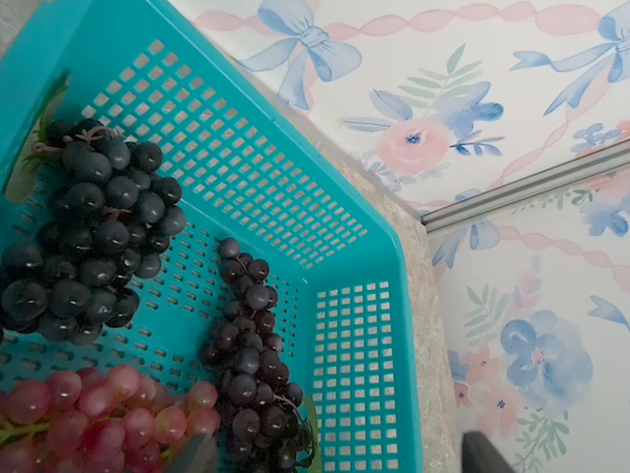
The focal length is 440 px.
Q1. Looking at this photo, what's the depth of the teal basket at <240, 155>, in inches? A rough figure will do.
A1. The teal basket at <240, 155> is at a depth of 13 in.

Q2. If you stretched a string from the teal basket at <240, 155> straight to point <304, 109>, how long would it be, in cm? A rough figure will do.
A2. The straight-line distance between the teal basket at <240, 155> and point <304, 109> is 28 cm.

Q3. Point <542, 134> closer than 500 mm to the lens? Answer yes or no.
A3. no

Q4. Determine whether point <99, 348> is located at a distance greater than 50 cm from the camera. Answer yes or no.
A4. no

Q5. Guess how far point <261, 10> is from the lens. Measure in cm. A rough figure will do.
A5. In camera coordinates, point <261, 10> has a depth of 46 cm.

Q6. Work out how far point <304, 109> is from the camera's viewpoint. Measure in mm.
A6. Point <304, 109> lies at roughly 594 mm from the camera.

